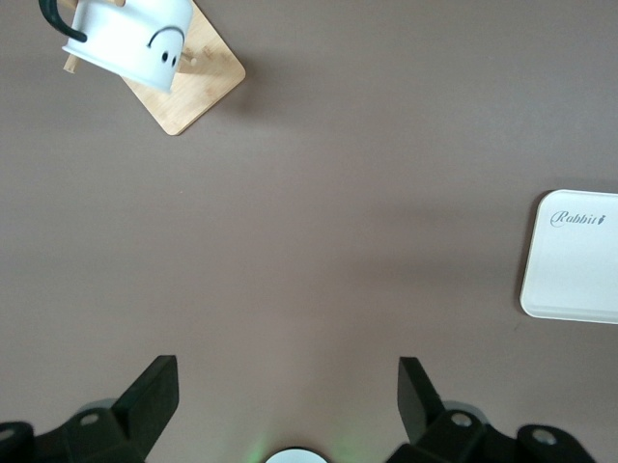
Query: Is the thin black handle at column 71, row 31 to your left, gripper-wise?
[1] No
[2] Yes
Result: [2]
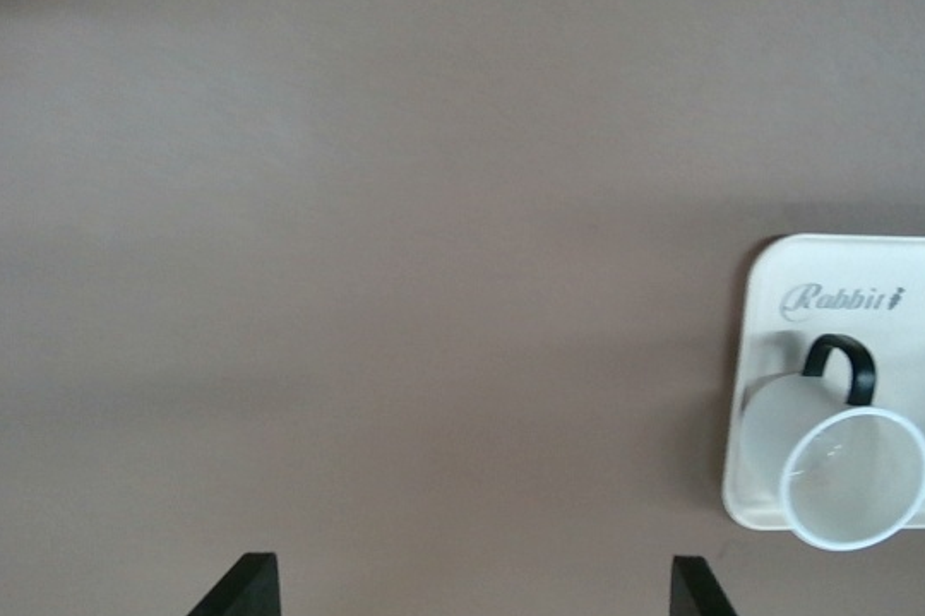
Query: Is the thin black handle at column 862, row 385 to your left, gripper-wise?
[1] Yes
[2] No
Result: [2]
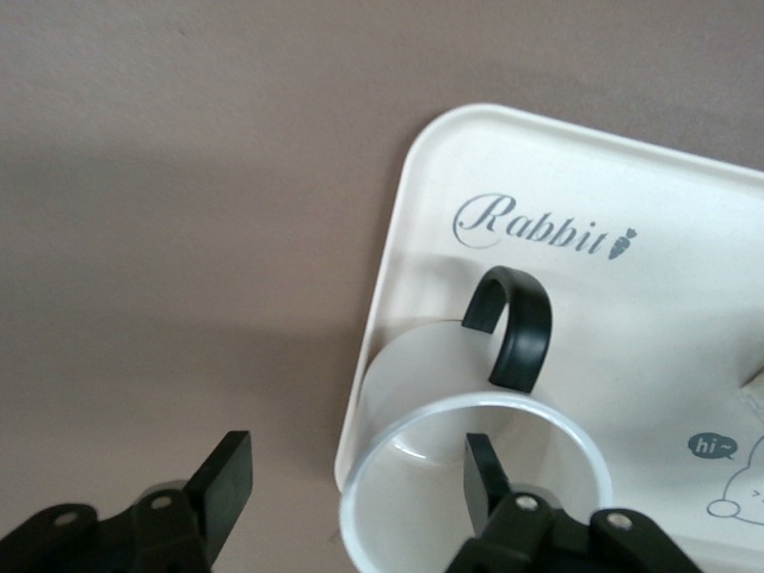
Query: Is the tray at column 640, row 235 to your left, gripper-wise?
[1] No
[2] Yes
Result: [1]
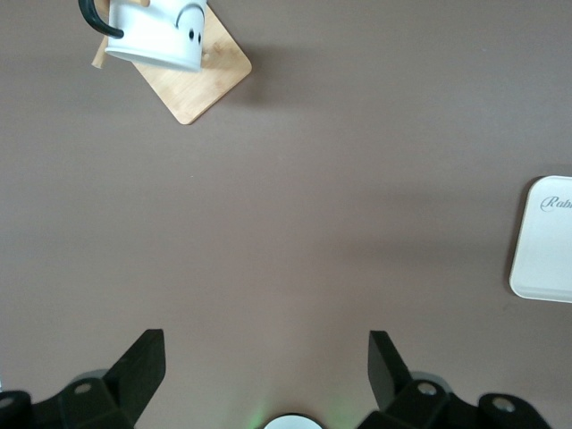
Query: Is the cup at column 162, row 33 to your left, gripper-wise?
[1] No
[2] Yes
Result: [2]
